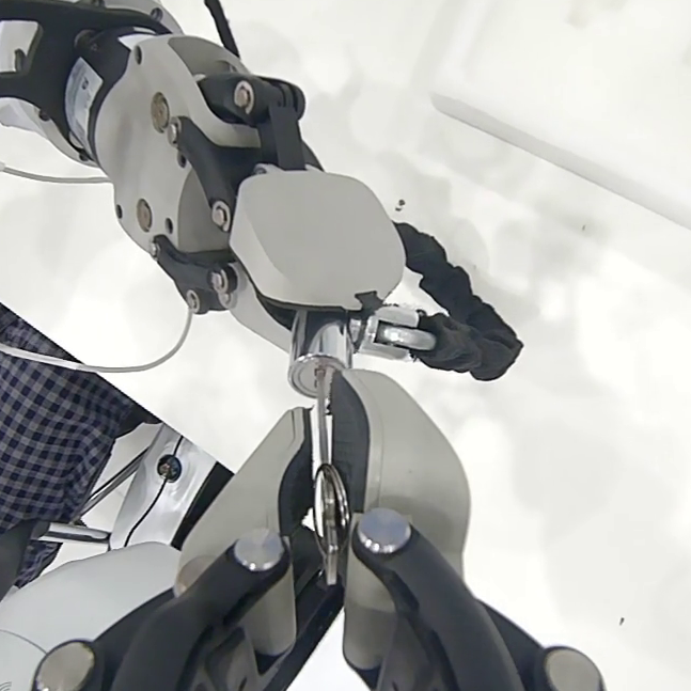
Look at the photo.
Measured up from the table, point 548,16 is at 3.3 centimeters.
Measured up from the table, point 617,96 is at 3.3 centimeters.
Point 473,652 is 35.4 centimeters above the table.
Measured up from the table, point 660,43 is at 3.1 centimeters.
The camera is 41.6 centimeters above the table.
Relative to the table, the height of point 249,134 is 25.9 centimeters.
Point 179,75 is 26.3 centimeters above the table.
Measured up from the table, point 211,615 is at 36.1 centimeters.
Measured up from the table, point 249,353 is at 0.0 centimeters.
